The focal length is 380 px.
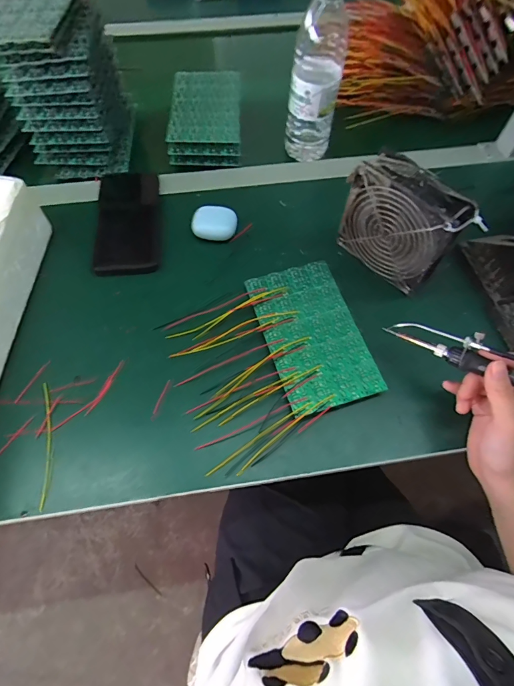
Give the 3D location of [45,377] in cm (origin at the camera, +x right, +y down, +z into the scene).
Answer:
(-23.1, 3.7, 41.2)

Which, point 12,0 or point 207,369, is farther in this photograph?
point 12,0

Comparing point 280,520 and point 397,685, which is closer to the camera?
point 397,685

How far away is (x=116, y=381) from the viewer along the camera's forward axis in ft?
1.36

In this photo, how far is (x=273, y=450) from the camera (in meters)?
0.38

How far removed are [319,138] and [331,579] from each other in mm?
581

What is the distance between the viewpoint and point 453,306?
0.46 metres

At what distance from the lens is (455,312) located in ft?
1.50

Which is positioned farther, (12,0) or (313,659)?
(12,0)

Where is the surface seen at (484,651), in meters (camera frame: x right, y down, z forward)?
(0.123, 0.166, 0.203)

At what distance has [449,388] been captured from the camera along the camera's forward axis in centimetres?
37.8

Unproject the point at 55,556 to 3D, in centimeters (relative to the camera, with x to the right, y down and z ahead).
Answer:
(-52.8, 55.9, 98.8)

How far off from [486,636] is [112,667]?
1.01m

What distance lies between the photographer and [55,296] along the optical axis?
1.478ft

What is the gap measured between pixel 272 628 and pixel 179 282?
0.35m

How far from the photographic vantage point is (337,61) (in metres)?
0.49

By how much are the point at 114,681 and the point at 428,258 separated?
1.12 m

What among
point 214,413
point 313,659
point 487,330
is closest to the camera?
point 313,659

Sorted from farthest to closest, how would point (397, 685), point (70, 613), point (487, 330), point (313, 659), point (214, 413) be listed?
point (70, 613), point (487, 330), point (214, 413), point (313, 659), point (397, 685)

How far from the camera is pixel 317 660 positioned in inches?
9.00

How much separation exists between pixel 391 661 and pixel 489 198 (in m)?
0.54

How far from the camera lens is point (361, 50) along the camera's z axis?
23.69 inches

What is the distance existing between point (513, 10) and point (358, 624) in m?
0.71
